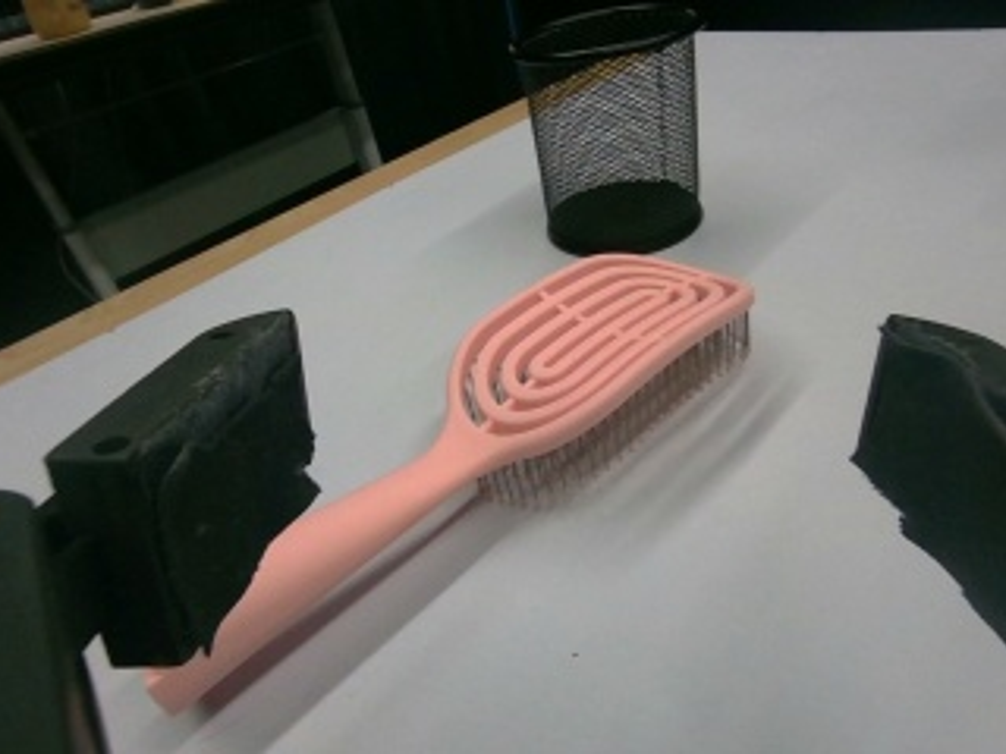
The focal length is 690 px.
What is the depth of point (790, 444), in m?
0.223
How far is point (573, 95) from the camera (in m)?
0.303
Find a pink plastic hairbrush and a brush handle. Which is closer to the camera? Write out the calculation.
Pink plastic hairbrush: pixel (617, 337), depth ≈ 23.2 cm
Brush handle: pixel (337, 538), depth ≈ 19.2 cm
Depths: 19.2 < 23.2
Closer: brush handle
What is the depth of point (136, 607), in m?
0.071
